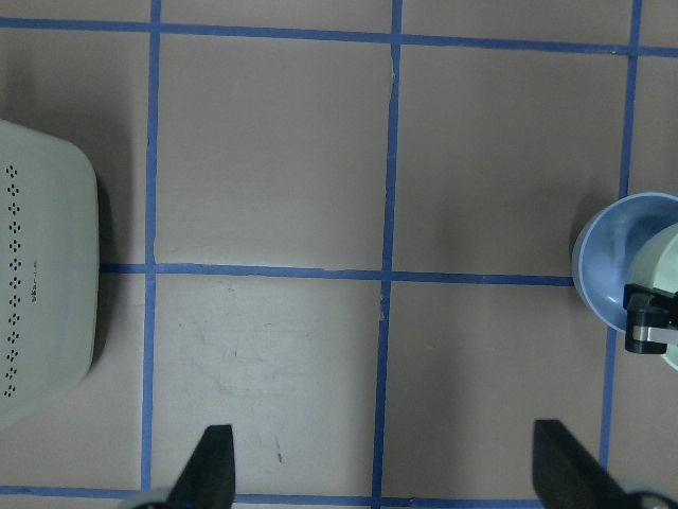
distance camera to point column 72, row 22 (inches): 19.2
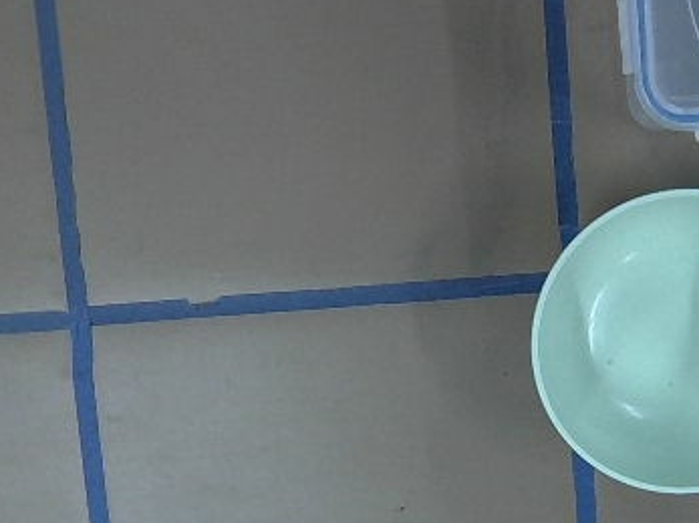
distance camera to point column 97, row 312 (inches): 19.0
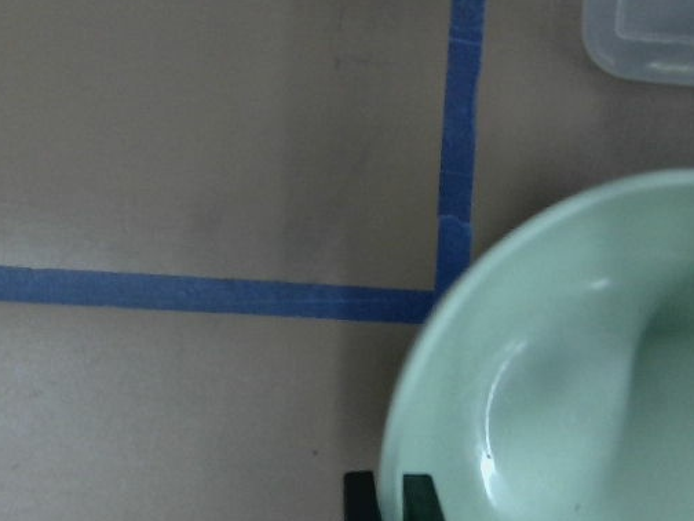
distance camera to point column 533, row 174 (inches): 7.5
